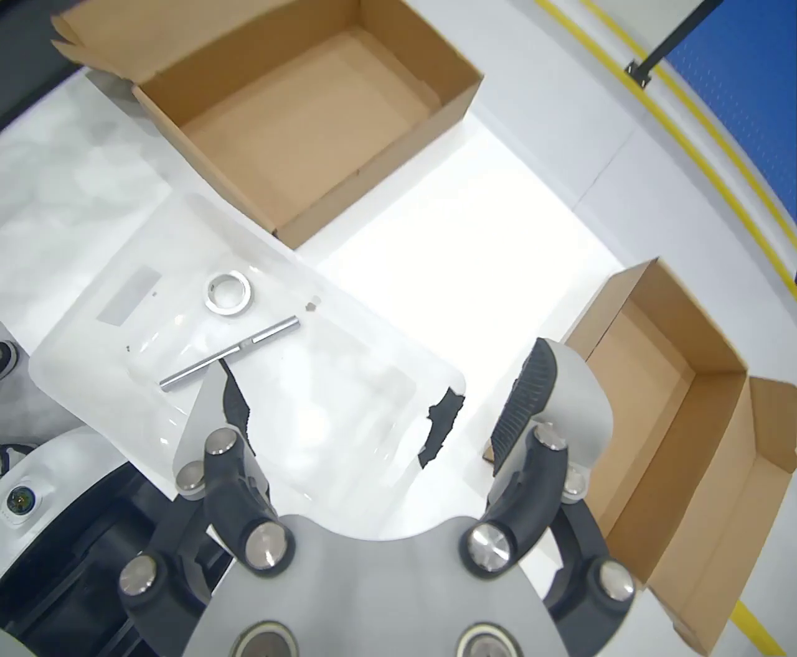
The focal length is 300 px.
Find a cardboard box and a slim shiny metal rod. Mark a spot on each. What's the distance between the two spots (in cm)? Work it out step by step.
Cardboard box: at (291, 103), depth: about 36.8 cm
Slim shiny metal rod: at (289, 325), depth: about 32.7 cm
Offset across the image: about 28.3 cm
Depth offset = 36.8 - 32.7 = 4.1 cm
Total distance = sqrt(offset across the image^2 + depth offset^2) = sqrt(28.3^2 + 4.1^2) = 28.6 cm
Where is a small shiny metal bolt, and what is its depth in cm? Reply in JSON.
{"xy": [139, 573], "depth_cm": 6.2}
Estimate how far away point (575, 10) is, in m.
1.330
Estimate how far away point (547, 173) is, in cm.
120.7
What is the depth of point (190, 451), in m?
0.083
